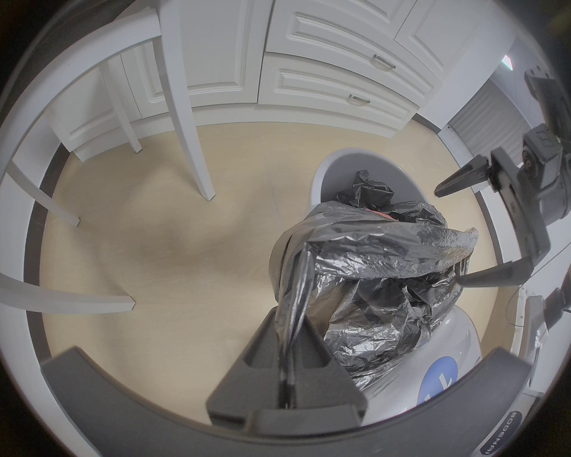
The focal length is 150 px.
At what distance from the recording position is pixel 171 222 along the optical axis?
334 millimetres

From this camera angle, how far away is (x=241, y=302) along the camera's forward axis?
0.305 m

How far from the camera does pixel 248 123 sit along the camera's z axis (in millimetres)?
510

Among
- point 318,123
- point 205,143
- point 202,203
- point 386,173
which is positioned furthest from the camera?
point 318,123

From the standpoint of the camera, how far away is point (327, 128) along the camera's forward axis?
23.51 inches

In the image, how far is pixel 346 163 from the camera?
20.1cm

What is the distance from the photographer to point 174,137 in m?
0.424

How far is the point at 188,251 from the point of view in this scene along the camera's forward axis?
32.1 cm

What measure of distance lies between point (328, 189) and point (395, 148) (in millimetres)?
852

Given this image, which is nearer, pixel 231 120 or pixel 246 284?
pixel 246 284

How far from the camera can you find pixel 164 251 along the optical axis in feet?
1.007

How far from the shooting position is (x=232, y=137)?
470 mm

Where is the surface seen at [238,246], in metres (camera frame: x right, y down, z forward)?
(-0.111, 0.040, 0.350)

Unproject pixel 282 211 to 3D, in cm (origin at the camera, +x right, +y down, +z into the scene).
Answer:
(-0.9, -4.7, 40.7)

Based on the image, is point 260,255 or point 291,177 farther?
point 291,177

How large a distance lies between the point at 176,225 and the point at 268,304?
29.0 centimetres

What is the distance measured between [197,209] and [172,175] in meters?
0.152

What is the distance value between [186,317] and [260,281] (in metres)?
0.184

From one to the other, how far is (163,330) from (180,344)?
0.050 meters

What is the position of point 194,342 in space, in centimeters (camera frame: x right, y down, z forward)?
(-19.0, 23.5, 24.7)

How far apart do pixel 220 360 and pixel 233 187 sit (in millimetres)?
416

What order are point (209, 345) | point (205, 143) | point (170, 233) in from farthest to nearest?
point (205, 143), point (170, 233), point (209, 345)

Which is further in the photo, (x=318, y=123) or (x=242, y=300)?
(x=318, y=123)
